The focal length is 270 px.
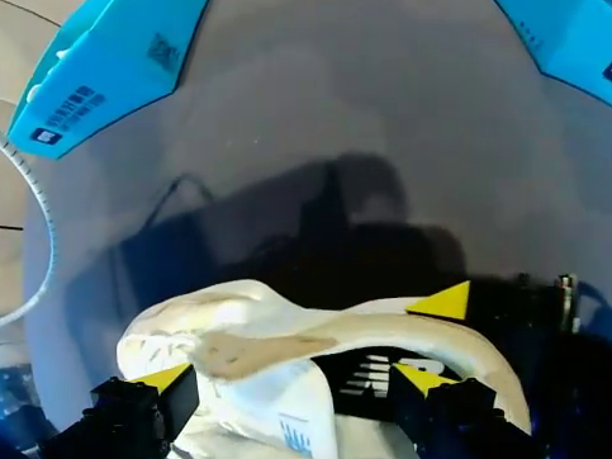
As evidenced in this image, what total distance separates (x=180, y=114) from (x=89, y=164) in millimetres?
194

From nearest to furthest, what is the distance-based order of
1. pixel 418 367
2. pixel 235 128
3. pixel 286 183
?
1. pixel 418 367
2. pixel 286 183
3. pixel 235 128

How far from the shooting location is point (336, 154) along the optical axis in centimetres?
20.1

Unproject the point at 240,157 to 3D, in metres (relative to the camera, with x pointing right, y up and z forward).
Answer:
(-0.056, 0.063, 0.222)

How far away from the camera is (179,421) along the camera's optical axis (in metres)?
0.069

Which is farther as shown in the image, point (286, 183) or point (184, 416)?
point (286, 183)

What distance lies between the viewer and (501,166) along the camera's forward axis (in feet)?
0.545

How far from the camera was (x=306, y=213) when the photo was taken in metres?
0.200

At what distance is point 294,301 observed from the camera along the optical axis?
0.636 ft

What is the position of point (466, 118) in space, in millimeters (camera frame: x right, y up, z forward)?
(130, 95, 177)

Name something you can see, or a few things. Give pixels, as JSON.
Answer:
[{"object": "shoe", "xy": [309, 398]}]

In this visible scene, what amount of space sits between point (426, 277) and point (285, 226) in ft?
0.360

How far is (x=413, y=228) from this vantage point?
179mm

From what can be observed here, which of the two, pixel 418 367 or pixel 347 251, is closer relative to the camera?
pixel 418 367

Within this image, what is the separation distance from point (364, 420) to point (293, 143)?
205 millimetres

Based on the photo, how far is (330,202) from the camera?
19.7 cm

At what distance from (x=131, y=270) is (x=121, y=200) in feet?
0.283

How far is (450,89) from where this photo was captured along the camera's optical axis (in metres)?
0.184
